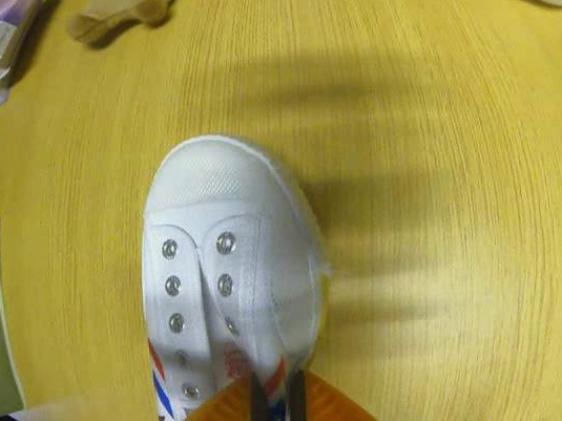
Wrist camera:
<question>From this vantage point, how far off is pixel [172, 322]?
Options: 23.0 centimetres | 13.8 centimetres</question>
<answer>13.8 centimetres</answer>
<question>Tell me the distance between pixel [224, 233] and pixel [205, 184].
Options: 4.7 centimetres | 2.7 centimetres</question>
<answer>2.7 centimetres</answer>
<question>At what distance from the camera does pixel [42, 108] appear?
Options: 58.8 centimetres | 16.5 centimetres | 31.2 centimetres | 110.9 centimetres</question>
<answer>31.2 centimetres</answer>
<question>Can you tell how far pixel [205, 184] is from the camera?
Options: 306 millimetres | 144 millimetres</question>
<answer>144 millimetres</answer>
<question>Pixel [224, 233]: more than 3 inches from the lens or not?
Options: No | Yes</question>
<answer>Yes</answer>
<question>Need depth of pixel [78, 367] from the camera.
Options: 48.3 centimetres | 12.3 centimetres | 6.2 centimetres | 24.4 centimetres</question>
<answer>24.4 centimetres</answer>
